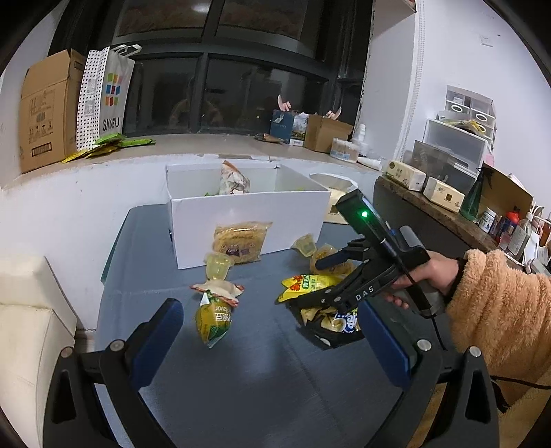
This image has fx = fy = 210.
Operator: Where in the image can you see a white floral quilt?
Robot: No white floral quilt in view, so I can't say.
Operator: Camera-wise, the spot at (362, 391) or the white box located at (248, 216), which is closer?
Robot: The spot at (362, 391)
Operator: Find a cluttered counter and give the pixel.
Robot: (448, 221)
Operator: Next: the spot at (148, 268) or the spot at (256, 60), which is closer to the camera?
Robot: The spot at (148, 268)
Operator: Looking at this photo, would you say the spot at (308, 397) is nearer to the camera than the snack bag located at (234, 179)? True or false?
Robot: True
